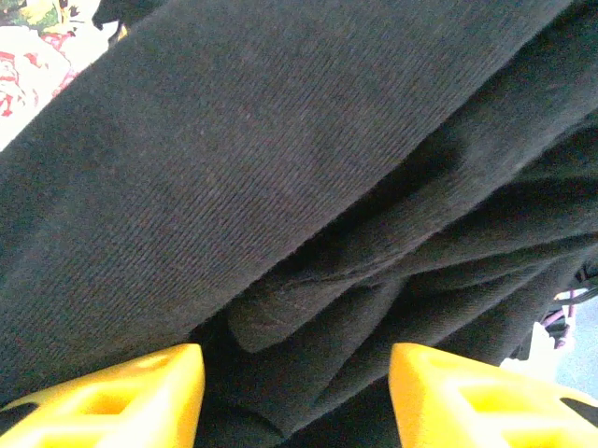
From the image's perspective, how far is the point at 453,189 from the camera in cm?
7.4

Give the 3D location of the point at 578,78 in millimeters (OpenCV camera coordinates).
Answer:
(50, -26, 64)

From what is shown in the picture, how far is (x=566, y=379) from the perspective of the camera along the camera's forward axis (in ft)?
1.305

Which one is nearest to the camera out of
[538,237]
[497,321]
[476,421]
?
[476,421]

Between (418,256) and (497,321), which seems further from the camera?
(497,321)

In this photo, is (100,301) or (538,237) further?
(538,237)

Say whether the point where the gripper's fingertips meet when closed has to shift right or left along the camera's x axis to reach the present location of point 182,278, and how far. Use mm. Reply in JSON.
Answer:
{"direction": "left", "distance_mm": 22}

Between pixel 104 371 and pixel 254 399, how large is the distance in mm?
48

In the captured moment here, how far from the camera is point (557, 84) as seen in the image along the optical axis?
0.067m

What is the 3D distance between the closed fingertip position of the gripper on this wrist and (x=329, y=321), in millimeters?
16

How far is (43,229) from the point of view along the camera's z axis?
67mm

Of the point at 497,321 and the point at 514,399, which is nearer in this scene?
the point at 514,399

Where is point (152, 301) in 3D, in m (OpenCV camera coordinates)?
(-0.027, 0.014, 0.070)

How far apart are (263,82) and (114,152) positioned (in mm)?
30

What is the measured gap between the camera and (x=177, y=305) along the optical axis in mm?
73

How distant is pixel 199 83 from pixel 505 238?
7.7 centimetres

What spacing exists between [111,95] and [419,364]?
8.1 cm

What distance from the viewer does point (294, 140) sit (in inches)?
2.64

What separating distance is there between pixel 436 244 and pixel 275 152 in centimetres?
4.8

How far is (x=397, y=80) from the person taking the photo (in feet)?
0.216

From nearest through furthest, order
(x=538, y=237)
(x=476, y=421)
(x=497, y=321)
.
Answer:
(x=476, y=421) < (x=538, y=237) < (x=497, y=321)

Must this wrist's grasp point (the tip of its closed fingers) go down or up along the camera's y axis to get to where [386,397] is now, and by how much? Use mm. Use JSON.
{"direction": "down", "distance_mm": 29}

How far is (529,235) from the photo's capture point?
87 millimetres

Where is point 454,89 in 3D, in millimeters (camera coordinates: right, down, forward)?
(29, -24, 65)

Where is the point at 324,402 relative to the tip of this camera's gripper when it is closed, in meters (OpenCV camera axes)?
(0.009, 0.021, 0.022)

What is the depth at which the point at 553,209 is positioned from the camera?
85 mm

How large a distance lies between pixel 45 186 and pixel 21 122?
13.4cm
